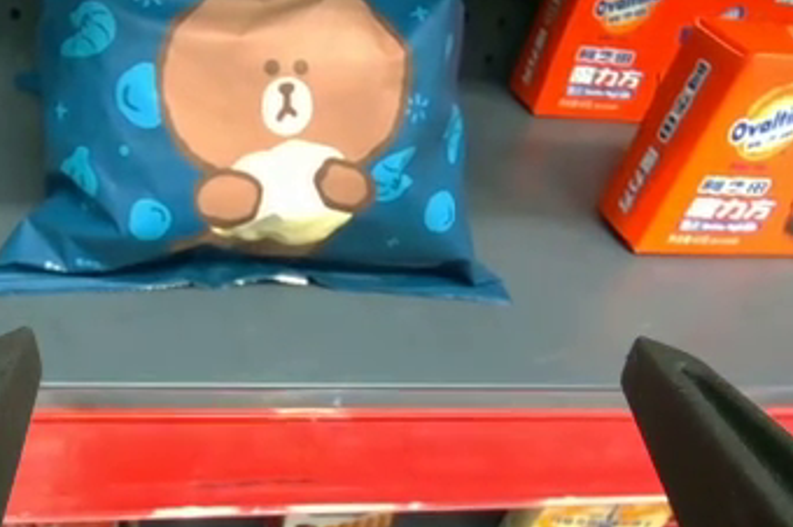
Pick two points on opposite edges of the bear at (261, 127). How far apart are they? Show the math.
True size ≈ 16.9 cm
Opposite edges: (45, 124), (462, 130)
Size in the image = √((462 − 45)² + (130 − 124)²) = 417 px
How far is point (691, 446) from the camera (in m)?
0.103
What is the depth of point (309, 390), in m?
0.287
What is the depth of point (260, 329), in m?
0.305
